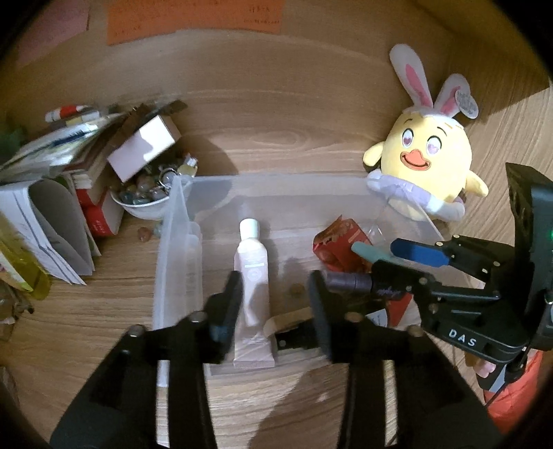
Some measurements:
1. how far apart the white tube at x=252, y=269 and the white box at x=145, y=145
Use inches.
6.3in.
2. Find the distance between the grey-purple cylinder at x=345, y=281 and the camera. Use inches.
7.1in.
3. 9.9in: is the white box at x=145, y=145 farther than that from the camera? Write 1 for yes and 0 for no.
0
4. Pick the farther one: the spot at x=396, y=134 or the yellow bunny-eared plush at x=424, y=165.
The spot at x=396, y=134.
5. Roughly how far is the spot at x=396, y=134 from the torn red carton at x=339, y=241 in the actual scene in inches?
8.1in.
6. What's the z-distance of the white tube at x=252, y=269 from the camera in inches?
7.4in.
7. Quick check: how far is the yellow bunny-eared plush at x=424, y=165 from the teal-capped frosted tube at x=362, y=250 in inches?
6.2in.
